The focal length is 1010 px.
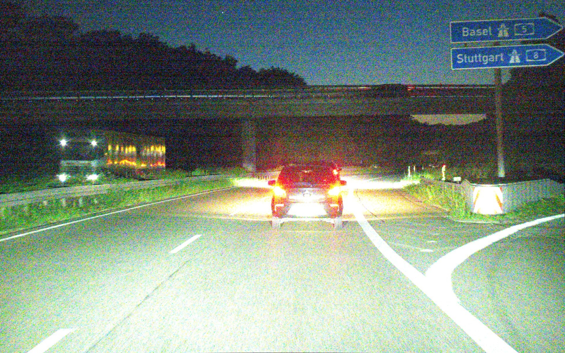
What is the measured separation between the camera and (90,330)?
885 centimetres

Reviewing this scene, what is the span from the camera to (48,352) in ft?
25.9

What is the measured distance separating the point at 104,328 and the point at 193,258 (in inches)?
261

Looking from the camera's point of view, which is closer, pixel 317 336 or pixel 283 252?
pixel 317 336

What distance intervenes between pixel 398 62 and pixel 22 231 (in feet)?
54.9

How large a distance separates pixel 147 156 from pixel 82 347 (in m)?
66.0

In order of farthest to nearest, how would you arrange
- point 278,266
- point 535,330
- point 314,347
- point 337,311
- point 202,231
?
1. point 202,231
2. point 278,266
3. point 337,311
4. point 535,330
5. point 314,347

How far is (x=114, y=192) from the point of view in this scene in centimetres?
3387

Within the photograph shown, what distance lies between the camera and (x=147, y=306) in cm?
1029

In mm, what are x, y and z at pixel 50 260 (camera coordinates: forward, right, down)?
(15033, -3438, 1300)

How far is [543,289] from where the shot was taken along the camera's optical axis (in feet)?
40.8

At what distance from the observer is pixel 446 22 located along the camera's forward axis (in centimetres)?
3356

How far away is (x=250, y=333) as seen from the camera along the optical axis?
8890mm

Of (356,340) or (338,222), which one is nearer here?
(356,340)

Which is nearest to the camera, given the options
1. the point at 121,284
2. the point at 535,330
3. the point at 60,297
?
the point at 535,330

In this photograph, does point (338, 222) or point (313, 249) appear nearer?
point (313, 249)

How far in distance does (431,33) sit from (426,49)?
61cm

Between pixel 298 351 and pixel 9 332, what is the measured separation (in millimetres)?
2584

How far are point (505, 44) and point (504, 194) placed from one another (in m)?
8.44

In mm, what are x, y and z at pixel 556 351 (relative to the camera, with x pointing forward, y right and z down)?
(8182, 2235, 1439)

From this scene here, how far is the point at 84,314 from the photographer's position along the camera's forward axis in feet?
32.5

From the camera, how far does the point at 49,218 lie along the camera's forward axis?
24.4 metres

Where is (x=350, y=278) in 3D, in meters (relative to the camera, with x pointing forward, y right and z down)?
(13.14, 0.91, 1.37)
